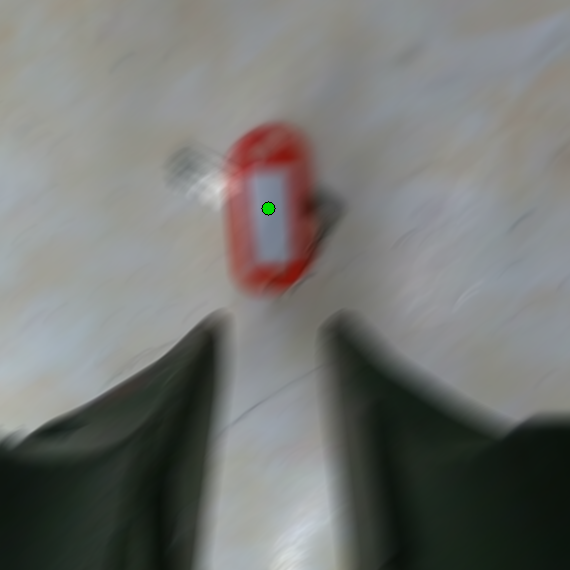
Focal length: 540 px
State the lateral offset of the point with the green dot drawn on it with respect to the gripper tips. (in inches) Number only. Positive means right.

-0.1

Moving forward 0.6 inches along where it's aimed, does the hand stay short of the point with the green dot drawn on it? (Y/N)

Y

